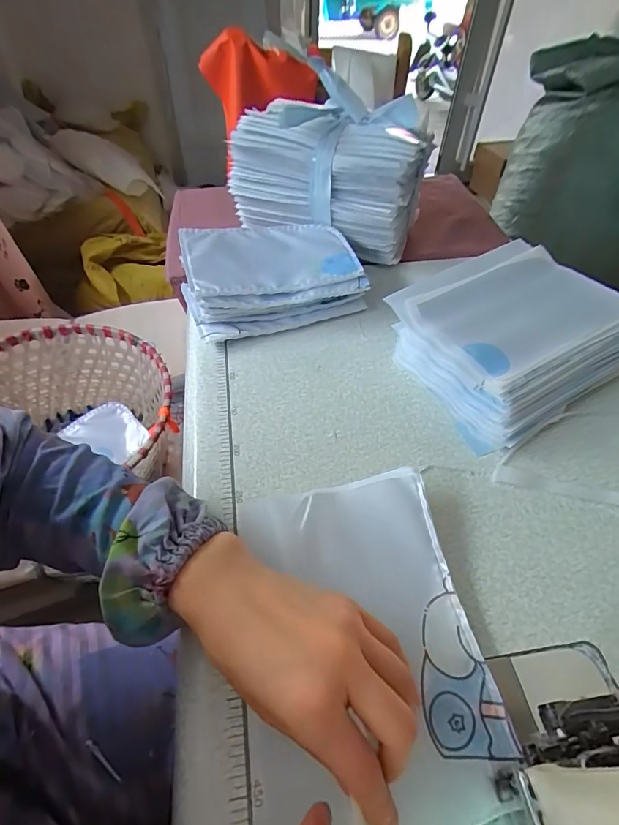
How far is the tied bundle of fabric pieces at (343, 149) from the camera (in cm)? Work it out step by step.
Edge pixels: (230, 136), (419, 192)
Real span ≈ 25.9 cm
Span in the image = √((419 - 230)² + (192 - 136)²) = 197 px
Focal length ≈ 430 px
Depth = focal length × real span / span in the image = 430 × 25.9 / 197 = 56.5 cm
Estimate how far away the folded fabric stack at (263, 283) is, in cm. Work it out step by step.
Edge pixels: (181, 290), (369, 282)
Real span ≈ 24.0 cm
Span in the image = √((369 - 181)² + (290 - 282)²) = 188 px
Depth = focal length × real span / span in the image = 430 × 24.0 / 188 = 54.9 cm
